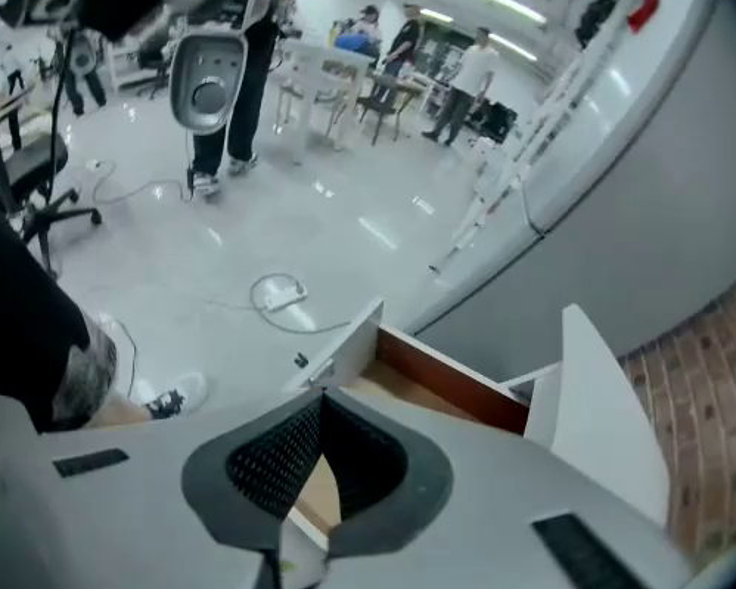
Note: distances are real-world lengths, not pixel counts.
[INFO] Euclidean the point at x=390, y=161–the point at x=173, y=260: 6.5 feet.
[INFO] viewer distance to the point at x=360, y=220: 4.3 feet.
[INFO] proximity winner the point at x=173, y=260 vs the point at x=401, y=270: The point at x=173, y=260.
[INFO] the point at x=378, y=129 z distance from camera: 6.4 feet.
[INFO] nearer item, the point at x=344, y=238 vs the point at x=452, y=177: The point at x=344, y=238.
[INFO] depth to the point at x=390, y=161: 6.4 feet.
[INFO] distance from the point at x=452, y=177 to the point at x=401, y=270: 5.8 feet.
